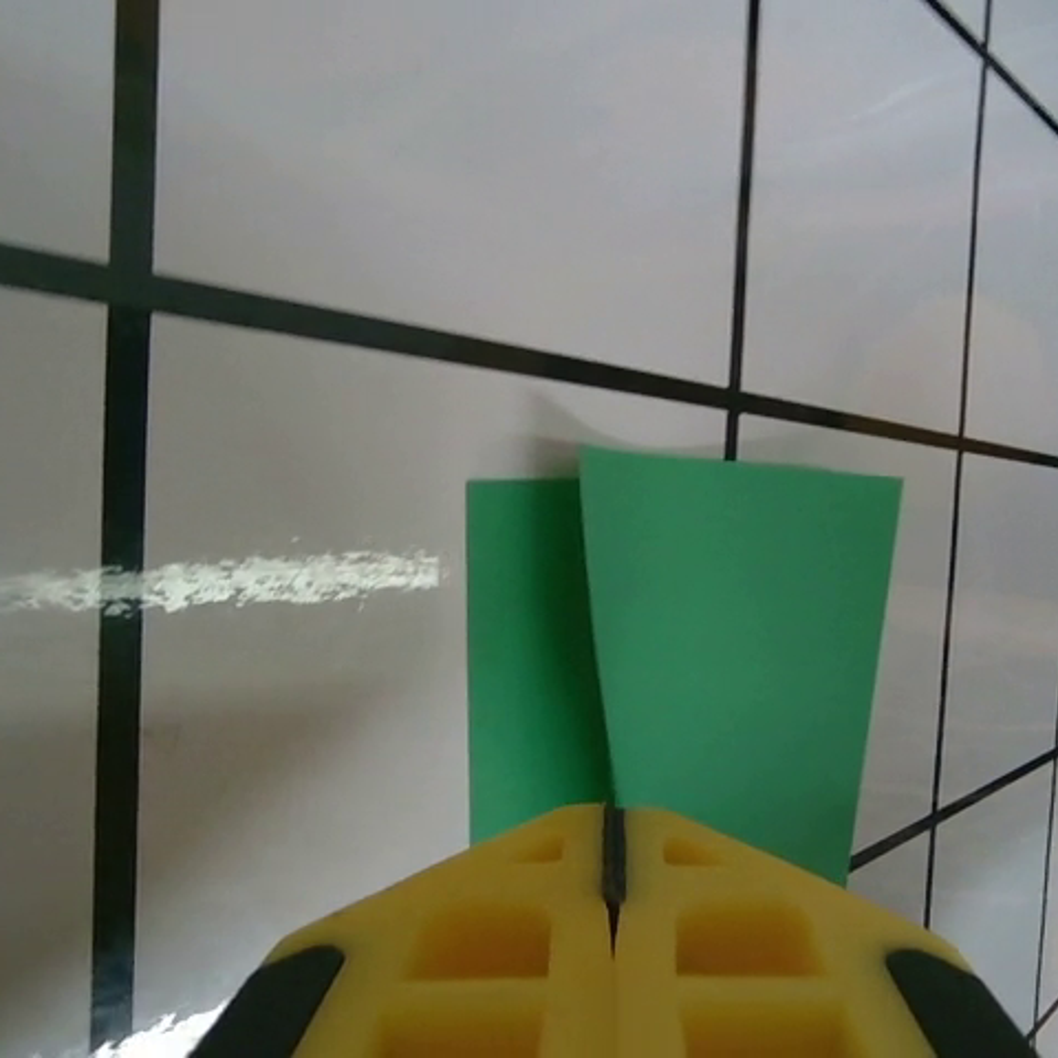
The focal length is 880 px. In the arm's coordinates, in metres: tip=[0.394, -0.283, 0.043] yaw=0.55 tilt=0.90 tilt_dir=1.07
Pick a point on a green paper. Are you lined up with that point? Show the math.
Green paper: at (541, 761)
Spot straight below the gripper: (435, 781)
Gap right in the picture ≈ 0.019 m
Gap up in the picture ≈ -0.002 m
Picture right, in the arm's axes = (cos(yaw), sin(yaw)) = (cos(0.55), sin(0.55)) = (0.853, 0.523)
Picture up, in the arm's axes = (-sin(yaw), cos(yaw)) = (-0.523, 0.853)
Move = gap right * picture right + gap up * picture up = 0.019 * (0.853, 0.523) + (-0.002) * (-0.523, 0.853) = (0.017, 0.008) m
New position = tip + move = (0.394, -0.283) + (0.017, 0.008) = (0.411, -0.275) m
Length of the move = sqrt(0.017^2 + 0.008^2) = 0.019 m
Lined up (within 0.02 m)? 0.019 < 0.02, so yes
